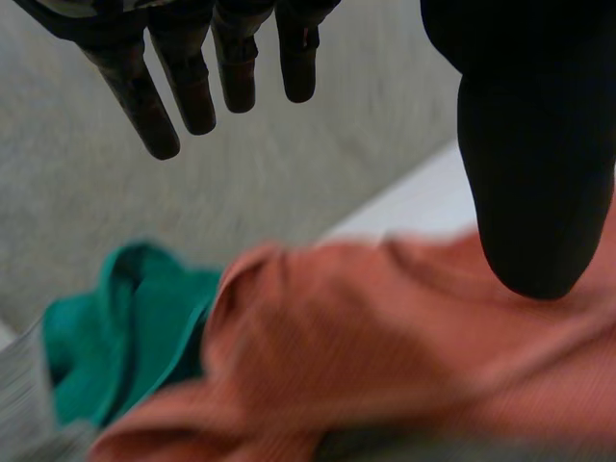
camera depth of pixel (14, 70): 51 centimetres.
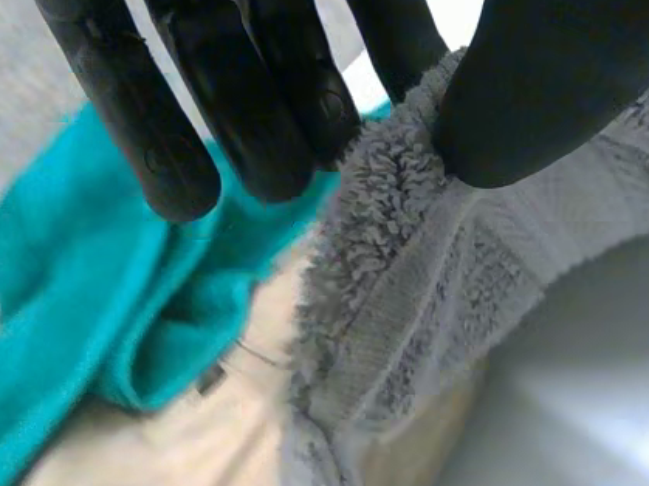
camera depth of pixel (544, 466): 22 centimetres.
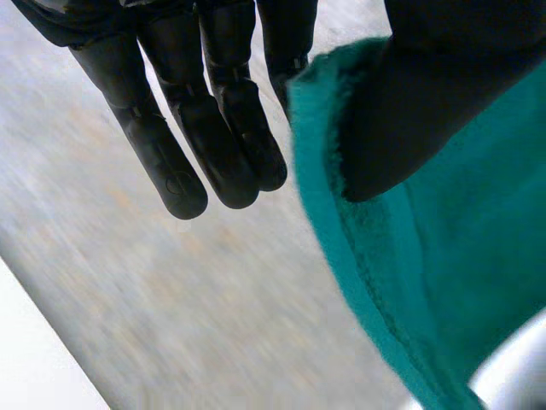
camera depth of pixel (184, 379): 55 centimetres.
